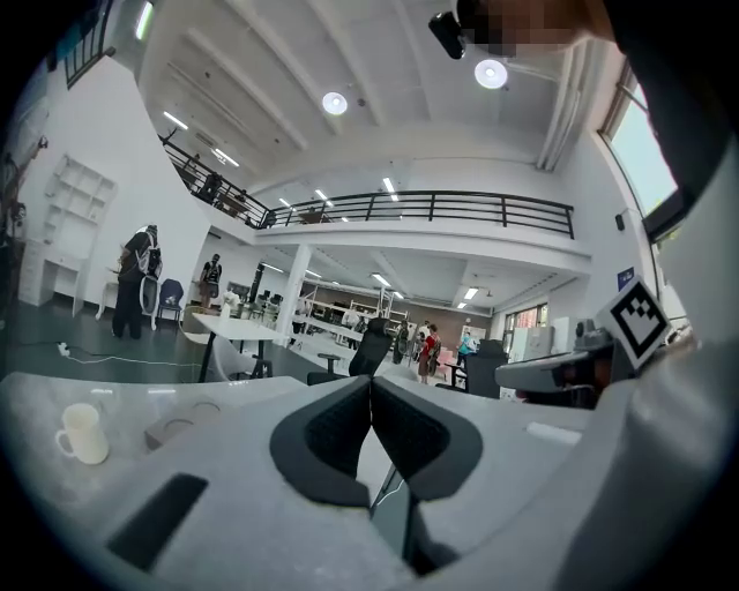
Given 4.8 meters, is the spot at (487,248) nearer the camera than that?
Yes.
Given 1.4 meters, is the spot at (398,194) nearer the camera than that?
No.
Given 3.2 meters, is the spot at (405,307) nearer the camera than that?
No.
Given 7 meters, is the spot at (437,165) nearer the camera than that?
Yes.
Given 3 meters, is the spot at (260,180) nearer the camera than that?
No.
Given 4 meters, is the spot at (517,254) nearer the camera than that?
Yes.
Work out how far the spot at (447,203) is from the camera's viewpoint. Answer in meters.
~3.04 meters.
